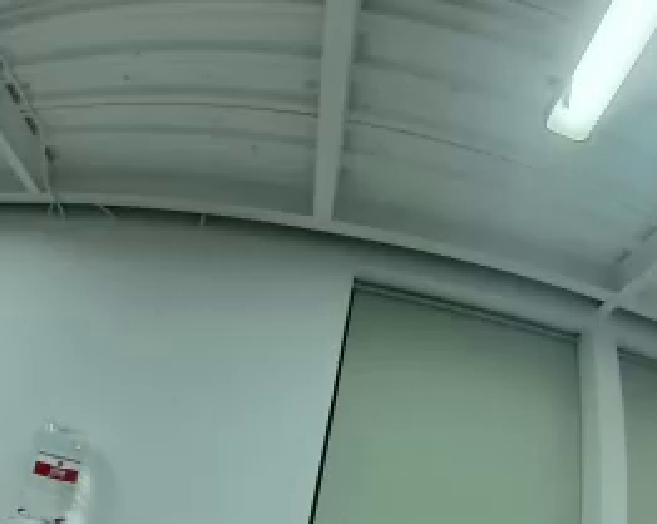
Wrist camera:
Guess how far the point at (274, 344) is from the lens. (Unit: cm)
about 190.7 centimeters

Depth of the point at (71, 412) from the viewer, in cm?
about 158.4 centimeters

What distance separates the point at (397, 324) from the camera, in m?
about 2.190 meters

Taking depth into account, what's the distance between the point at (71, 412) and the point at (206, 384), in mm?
about 723 millimeters

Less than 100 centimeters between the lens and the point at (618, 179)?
no

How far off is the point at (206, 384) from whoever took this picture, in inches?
about 68.4 inches

